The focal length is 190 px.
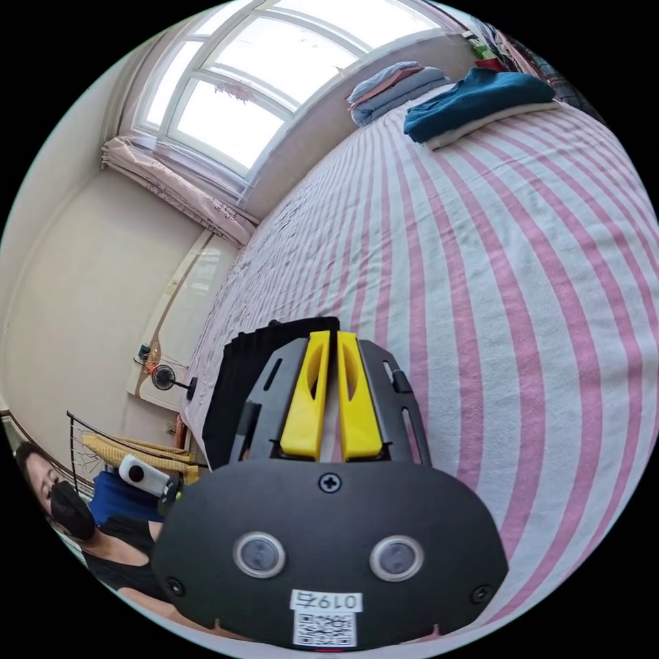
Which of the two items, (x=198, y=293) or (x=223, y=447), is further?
(x=198, y=293)

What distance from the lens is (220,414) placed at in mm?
613

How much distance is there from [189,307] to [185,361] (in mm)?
747

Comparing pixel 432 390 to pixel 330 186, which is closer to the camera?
pixel 432 390

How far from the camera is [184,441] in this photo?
5.189 ft

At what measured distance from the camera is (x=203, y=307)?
240.0cm

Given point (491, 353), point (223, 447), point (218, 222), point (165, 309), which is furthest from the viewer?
point (218, 222)

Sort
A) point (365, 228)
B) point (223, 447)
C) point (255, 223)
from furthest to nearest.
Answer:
point (255, 223), point (223, 447), point (365, 228)

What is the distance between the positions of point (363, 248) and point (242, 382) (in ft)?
1.61

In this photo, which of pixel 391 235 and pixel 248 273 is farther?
pixel 248 273

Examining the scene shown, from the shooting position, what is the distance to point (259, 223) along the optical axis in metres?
2.67

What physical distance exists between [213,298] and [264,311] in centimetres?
244.0

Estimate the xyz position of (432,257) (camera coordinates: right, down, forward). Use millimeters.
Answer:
(129, -103, 222)

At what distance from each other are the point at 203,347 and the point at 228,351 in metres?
1.52

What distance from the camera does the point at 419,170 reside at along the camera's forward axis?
31.2 cm

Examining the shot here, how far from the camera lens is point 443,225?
223 mm

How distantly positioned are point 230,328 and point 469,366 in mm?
1280

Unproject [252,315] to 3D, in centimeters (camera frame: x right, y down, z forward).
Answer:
(-35.0, -9.3, 79.2)

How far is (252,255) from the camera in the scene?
68.83 inches

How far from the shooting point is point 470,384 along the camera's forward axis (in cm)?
14.1

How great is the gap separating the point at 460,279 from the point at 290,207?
5.097ft

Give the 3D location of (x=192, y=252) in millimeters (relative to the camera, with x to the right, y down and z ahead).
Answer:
(-2181, -1311, 2371)

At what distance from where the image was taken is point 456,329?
0.17 m
